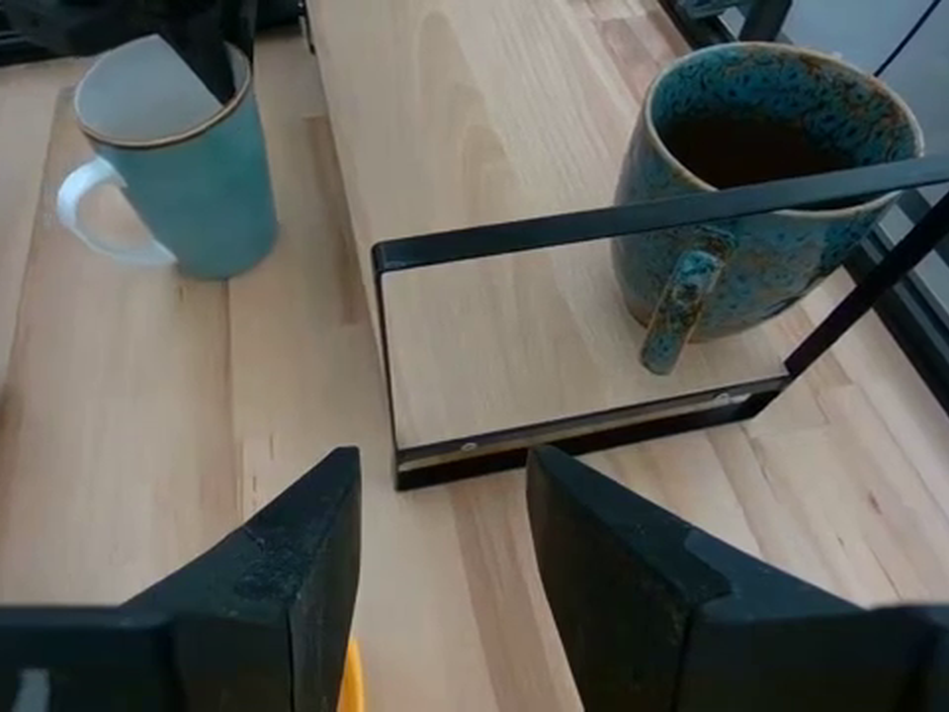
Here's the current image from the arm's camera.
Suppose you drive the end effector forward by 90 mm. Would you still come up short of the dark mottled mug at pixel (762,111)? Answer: yes
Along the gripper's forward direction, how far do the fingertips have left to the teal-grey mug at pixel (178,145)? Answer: 24.1 cm
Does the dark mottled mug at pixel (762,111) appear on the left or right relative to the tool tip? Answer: right
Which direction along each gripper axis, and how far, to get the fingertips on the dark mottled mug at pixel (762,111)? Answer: right by 15.2 cm, then up by 6.0 cm, then forward by 20.7 cm
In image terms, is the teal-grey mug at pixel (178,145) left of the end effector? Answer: yes
